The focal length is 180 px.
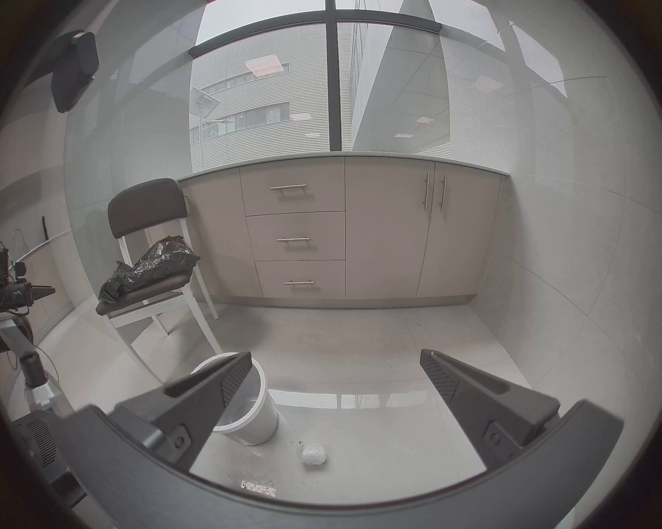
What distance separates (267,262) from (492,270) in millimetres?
1163

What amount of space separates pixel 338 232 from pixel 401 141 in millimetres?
825

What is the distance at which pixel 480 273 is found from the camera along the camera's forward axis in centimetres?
79.2

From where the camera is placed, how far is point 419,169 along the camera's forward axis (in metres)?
0.62

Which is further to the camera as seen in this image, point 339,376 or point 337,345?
point 337,345

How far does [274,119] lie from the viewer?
0.96 meters

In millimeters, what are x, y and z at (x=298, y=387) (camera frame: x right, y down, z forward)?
(-125, 464, 584)

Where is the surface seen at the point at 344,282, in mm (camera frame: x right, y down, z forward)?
(64, 89, 864)

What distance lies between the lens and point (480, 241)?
0.72 meters

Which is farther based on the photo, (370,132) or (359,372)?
(370,132)

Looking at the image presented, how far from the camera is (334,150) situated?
0.97 meters

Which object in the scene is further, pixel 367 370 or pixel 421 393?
pixel 367 370

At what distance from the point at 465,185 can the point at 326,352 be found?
0.95m

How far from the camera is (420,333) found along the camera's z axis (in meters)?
0.80

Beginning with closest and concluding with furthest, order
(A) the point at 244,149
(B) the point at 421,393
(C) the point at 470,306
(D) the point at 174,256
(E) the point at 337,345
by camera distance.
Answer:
(D) the point at 174,256 < (B) the point at 421,393 < (E) the point at 337,345 < (C) the point at 470,306 < (A) the point at 244,149

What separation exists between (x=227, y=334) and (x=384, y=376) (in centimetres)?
77.9

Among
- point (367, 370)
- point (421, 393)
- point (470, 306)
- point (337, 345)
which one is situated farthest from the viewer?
point (470, 306)

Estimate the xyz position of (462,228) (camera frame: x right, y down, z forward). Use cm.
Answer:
(60.4, -16.3, 70.2)

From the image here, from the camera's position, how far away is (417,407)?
1.562 feet

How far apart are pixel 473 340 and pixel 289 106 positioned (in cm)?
174.6

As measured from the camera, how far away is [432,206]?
67.5cm

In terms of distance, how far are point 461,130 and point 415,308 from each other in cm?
118.6

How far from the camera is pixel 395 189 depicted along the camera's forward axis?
0.66 meters
